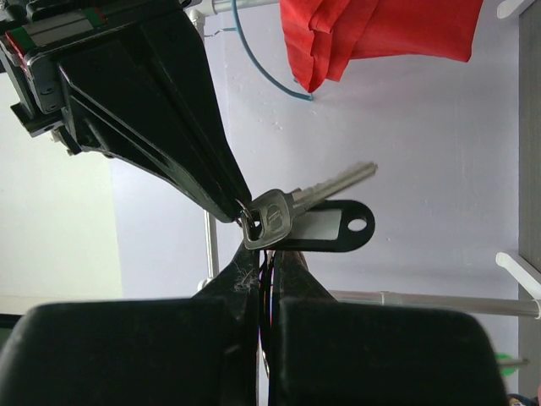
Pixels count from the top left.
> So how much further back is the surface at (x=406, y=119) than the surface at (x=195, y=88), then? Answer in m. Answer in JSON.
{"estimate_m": 0.543}
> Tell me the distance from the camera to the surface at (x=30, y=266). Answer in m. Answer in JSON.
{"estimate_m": 1.087}
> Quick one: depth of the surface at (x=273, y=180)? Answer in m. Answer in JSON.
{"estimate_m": 0.762}
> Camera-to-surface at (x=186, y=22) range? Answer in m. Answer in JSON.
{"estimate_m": 0.127}
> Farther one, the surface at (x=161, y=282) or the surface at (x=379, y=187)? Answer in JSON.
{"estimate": "surface at (x=161, y=282)"}
